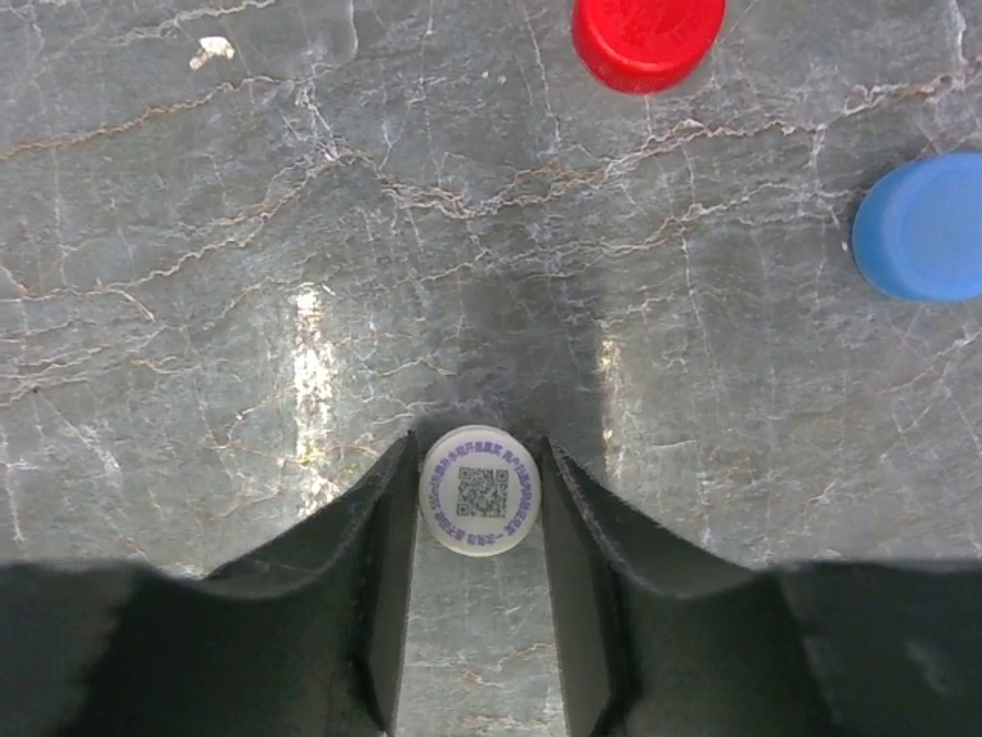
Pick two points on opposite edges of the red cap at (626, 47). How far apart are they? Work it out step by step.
Actual size ≈ 2.9 cm
Endpoints: (574, 47), (711, 47)
Size in the image = 711 − 574 = 137 px
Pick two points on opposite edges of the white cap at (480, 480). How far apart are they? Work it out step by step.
Actual size ≈ 3.1 cm
Endpoints: (480, 426), (480, 556)
Size in the image = 556 − 426 = 130 px
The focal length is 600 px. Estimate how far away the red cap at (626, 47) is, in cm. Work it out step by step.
Depth = focal length × actual size ÷ size in the image = 600 × 2.9 ÷ 137 = 12.7 cm
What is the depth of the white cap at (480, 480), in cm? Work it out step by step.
Depth = focal length × actual size ÷ size in the image = 600 × 3.1 ÷ 130 = 14.3 cm
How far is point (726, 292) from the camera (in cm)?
14.5
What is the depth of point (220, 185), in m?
0.15
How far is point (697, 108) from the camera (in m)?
0.14
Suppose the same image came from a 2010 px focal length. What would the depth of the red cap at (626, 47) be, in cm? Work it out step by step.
Depth = focal length × actual size ÷ size in the image = 2010 × 2.9 ÷ 137 = 42.5 cm
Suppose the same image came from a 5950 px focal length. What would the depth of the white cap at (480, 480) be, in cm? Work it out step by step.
Depth = focal length × actual size ÷ size in the image = 5950 × 3.1 ÷ 130 = 141.9 cm
